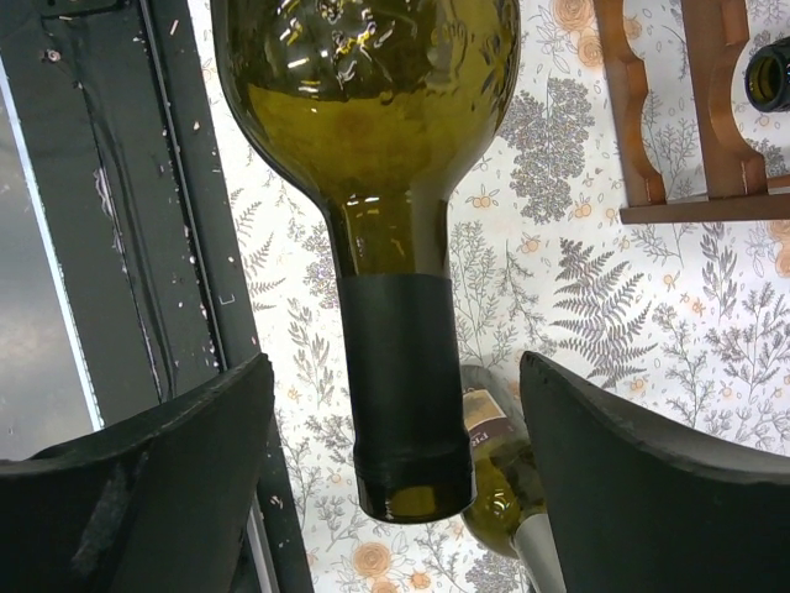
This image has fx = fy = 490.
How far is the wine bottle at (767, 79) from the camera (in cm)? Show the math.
Real size ≈ 2.6 cm
Edges: (767, 45), (767, 111)
Size in the image = 111 - 45 = 66 px
Depth = focal length × real size / size in the image = 490 × 2.6 / 66 = 19.3 cm
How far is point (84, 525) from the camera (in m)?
0.06
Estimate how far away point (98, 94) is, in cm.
41.7
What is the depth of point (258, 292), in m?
0.45
